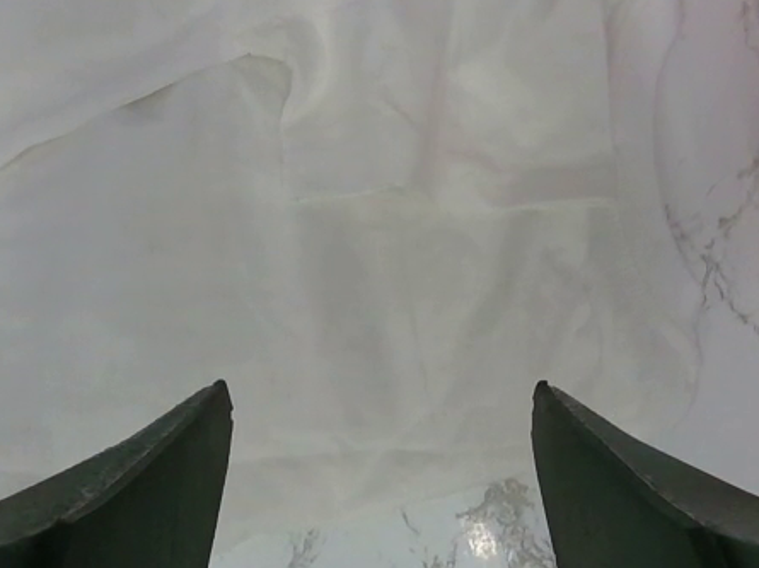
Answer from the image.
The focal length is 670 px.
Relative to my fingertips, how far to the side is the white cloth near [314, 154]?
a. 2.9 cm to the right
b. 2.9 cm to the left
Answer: b. 2.9 cm to the left
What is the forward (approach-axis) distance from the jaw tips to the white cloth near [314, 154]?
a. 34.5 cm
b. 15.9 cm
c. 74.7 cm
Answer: b. 15.9 cm
